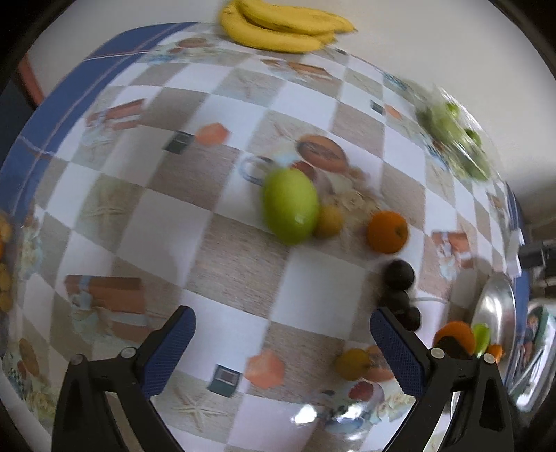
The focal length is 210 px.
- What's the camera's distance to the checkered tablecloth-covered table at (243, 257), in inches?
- Approximately 6 inches.
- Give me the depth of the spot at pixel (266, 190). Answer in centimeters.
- Approximately 14 centimeters.
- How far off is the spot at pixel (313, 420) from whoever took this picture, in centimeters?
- Approximately 13 centimeters.
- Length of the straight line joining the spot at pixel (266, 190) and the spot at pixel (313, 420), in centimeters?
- Approximately 19 centimeters.
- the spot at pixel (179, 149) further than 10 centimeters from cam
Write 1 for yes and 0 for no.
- 1
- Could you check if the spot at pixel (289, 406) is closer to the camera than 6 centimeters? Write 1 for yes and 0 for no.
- 0
